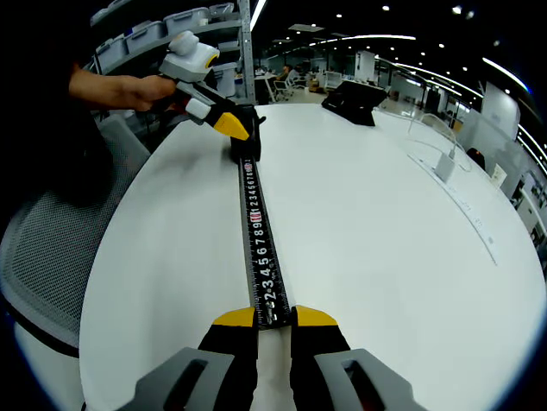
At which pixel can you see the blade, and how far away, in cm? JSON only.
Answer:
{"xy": [258, 243], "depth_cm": 15.1}

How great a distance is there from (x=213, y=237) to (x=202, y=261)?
1.15 inches

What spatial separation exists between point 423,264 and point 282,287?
155mm

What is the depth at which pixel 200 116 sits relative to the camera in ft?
0.703

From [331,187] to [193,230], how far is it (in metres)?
0.176

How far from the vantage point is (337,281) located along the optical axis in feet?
0.454

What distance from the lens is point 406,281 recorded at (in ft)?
0.424

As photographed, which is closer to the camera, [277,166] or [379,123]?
[277,166]

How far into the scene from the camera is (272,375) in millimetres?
85

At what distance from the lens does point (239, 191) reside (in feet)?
0.750

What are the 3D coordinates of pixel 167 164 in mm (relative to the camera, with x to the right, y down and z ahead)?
(-206, -83, 309)

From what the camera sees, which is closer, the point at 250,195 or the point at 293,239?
the point at 293,239

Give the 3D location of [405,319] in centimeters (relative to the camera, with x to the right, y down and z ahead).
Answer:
(11.5, 9.7, 10.3)

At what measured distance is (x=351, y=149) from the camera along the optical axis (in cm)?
31.4

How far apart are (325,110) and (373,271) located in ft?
1.804

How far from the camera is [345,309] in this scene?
120mm

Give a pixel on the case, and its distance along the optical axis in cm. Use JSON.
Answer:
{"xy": [248, 150], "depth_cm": 26.4}

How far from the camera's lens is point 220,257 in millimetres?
159

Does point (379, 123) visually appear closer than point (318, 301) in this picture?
No
